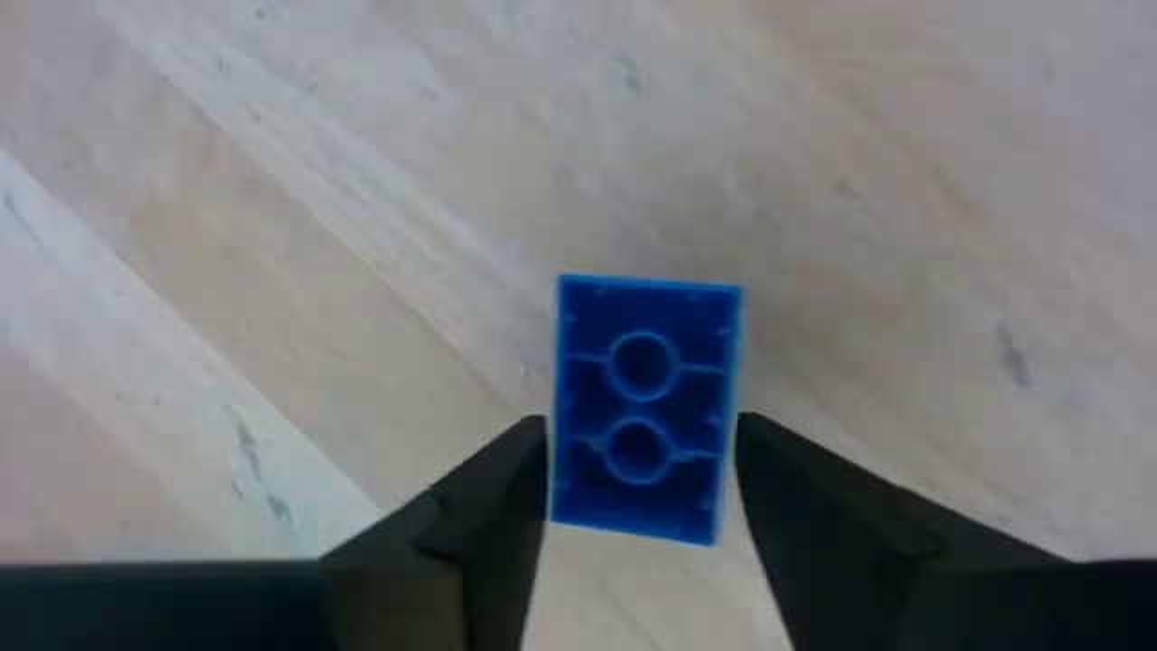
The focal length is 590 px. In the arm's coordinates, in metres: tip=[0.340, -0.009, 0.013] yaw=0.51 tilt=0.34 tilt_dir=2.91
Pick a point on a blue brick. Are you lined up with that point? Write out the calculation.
Blue brick: at (642, 405)
Where the gripper would land: (637, 433)
Offset right in the picture ≈ 0.002 m
Offset up in the picture ≈ 0.007 m
Picture right, in the arm's axes = (cos(yaw), sin(yaw)) = (cos(0.51), sin(0.51)) = (0.873, 0.488)
Picture up, in the arm's axes = (-sin(yaw), cos(yaw)) = (-0.488, 0.873)
Move = offset right × picture right + offset up × picture up = 0.002 × (0.873, 0.488) + 0.007 × (-0.488, 0.873) = (-0.002, 0.007) m
New position = tip + move = (0.340, -0.009) + (-0.002, 0.007) = (0.338, -0.002) m
Length of the move = √((-0.002)² + 0.007²) = 0.007 m
Lined up (within 0.02 m)? 0.007 < 0.02, so yes
